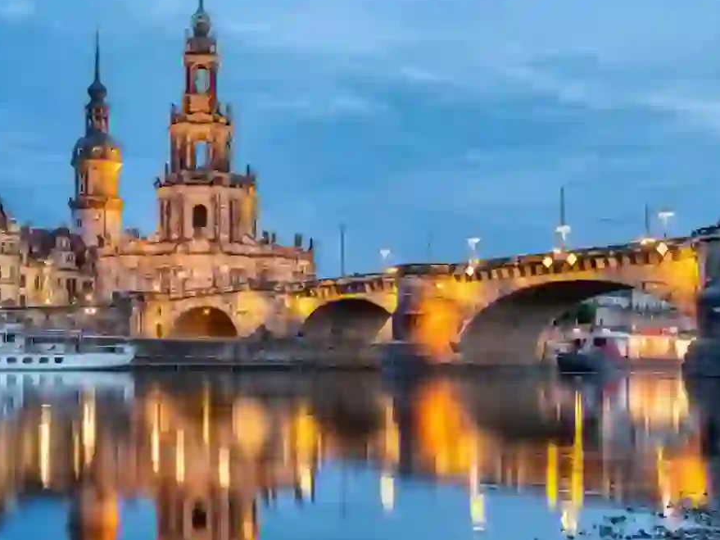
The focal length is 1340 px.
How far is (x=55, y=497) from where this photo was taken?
17188mm

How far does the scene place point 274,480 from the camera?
19687 millimetres

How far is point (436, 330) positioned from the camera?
3094 inches

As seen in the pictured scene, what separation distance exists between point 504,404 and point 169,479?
24322 millimetres

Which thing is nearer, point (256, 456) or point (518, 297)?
point (256, 456)

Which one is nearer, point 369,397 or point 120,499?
point 120,499

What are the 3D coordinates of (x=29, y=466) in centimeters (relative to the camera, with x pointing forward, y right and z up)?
(2076, -515, -306)

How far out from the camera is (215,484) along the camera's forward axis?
18.8 metres

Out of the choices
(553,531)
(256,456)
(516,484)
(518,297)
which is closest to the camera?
(553,531)

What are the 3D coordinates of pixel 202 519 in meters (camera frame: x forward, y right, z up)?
(15.55, -1.83, -2.90)

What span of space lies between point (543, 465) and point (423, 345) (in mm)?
56317

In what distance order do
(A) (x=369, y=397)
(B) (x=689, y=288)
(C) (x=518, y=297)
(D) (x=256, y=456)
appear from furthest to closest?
(C) (x=518, y=297), (B) (x=689, y=288), (A) (x=369, y=397), (D) (x=256, y=456)

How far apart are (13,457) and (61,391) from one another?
25307 mm

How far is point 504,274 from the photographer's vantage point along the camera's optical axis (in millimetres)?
73894

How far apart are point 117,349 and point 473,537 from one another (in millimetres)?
61431

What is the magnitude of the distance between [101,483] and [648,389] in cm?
4103

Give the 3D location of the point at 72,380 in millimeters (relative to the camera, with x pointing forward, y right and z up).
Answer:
(56681, -12204, -4695)

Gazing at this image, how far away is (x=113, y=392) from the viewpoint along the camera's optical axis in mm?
46241

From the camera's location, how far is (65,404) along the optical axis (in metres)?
38.0

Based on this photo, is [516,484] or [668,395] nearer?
[516,484]

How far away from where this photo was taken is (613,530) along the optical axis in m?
15.0

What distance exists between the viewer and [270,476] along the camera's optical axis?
20170 millimetres

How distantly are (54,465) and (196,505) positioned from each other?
5018 mm
